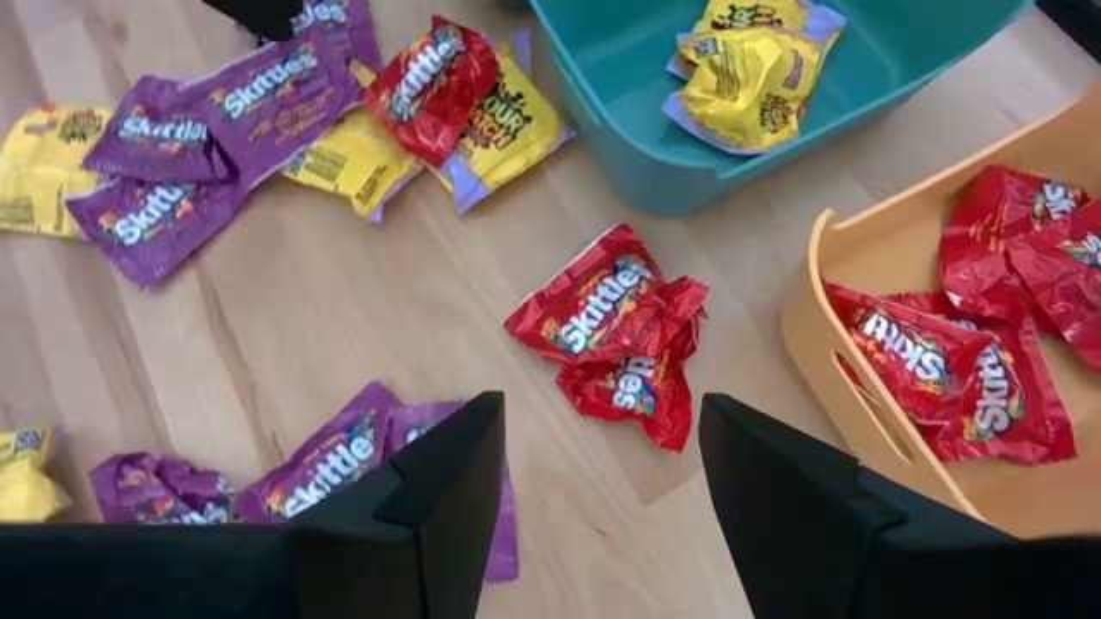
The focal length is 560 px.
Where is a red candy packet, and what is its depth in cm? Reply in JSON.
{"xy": [425, 93], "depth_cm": 28.6}
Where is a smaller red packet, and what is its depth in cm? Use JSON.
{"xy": [632, 387], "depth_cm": 25.5}
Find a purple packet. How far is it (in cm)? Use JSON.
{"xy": [155, 490], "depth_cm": 25.4}
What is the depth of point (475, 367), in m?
0.280
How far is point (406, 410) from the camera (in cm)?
26.6
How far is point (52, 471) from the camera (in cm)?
27.4
